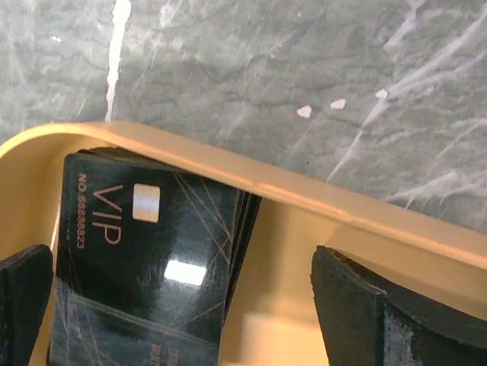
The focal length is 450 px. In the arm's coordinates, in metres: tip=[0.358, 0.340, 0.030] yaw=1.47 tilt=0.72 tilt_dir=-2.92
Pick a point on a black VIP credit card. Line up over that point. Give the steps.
Black VIP credit card: pixel (155, 223)
Where the gripper would land: (180, 259)
Error right in the picture ≈ -0.004 m
Error up in the picture ≈ 0.014 m
Picture right, in the arm's axes = (cos(yaw), sin(yaw)) = (cos(1.47), sin(1.47)) = (0.101, 0.995)
Picture up, in the arm's axes = (-sin(yaw), cos(yaw)) = (-0.995, 0.101)
Move = error right × picture right + error up × picture up = -0.004 × (0.101, 0.995) + 0.014 × (-0.995, 0.101) = (-0.014, -0.003) m
Goal = tip + move = (0.358, 0.340) + (-0.014, -0.003) = (0.344, 0.337) m
Distance to move = √((-0.014)² + (-0.003)²) = 0.014 m
Lined up before the move (within 0.02 m)? 0.014 < 0.02, so yes
